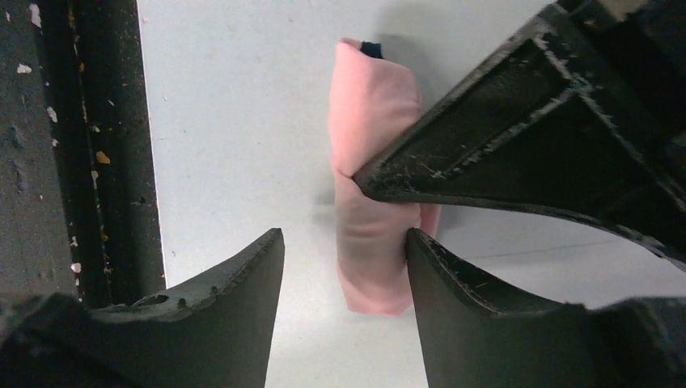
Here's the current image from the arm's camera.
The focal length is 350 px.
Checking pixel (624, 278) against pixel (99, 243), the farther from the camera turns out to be pixel (624, 278).
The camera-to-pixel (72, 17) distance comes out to one hundred forty-five millimetres.
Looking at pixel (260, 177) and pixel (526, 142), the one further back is pixel (260, 177).
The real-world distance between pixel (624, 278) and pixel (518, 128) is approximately one hundred eighty-six millimetres.
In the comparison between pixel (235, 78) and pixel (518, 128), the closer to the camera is pixel (518, 128).
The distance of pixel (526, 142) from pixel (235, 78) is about one hundred eighteen millimetres.
